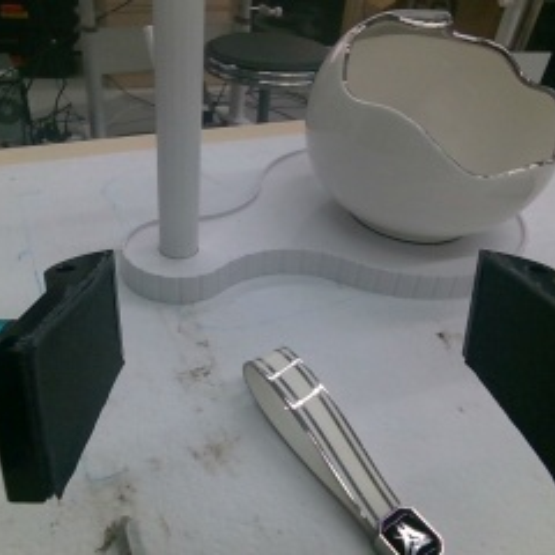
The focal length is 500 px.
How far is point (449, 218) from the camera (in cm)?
25.0
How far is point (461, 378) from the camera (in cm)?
22.2
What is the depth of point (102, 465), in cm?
17.5
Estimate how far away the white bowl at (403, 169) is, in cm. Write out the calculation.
Real span ≈ 12.4 cm
Edge pixels: (324, 62), (530, 200)
Apparent span = √((530 - 324)² + (200 - 62)²) = 248 px
Depth = focal length · real span / apparent span = 500 · 12.4 / 248 = 25.0 cm
